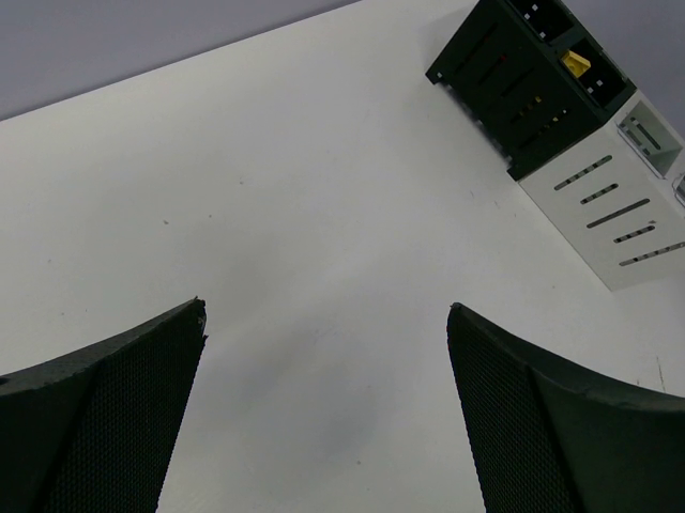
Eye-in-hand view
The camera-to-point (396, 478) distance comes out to 0.37 metres.
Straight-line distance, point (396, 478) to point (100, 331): 0.28 metres.
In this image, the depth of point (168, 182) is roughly 0.38 metres.
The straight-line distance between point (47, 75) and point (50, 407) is 0.38 metres.
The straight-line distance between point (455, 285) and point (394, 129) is 0.20 metres.
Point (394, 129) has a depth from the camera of 0.50 metres.
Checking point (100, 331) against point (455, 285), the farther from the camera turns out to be point (455, 285).
